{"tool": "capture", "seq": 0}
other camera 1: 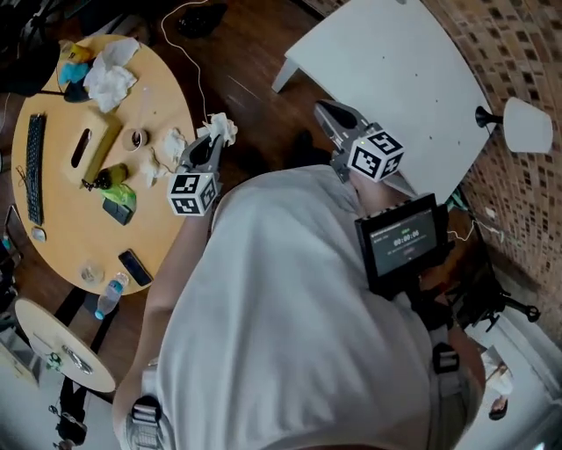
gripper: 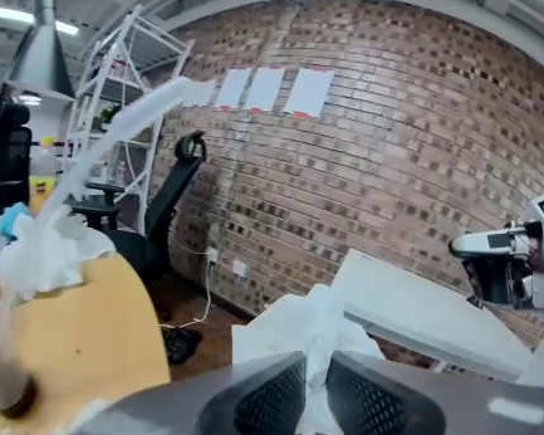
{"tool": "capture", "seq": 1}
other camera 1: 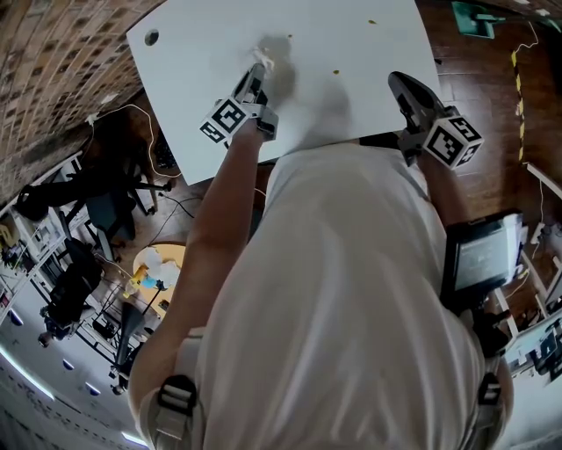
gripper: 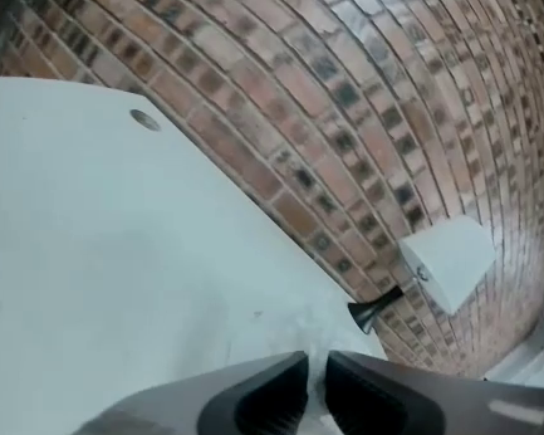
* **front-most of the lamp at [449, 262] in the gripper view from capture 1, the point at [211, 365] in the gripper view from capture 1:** the point at [211, 365] in the gripper view from capture 1
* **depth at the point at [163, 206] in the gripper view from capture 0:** 878 mm
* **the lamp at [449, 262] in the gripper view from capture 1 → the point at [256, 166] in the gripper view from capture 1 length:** 437 mm
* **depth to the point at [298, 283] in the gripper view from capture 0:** 1052 mm
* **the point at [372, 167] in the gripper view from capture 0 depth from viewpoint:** 868 mm
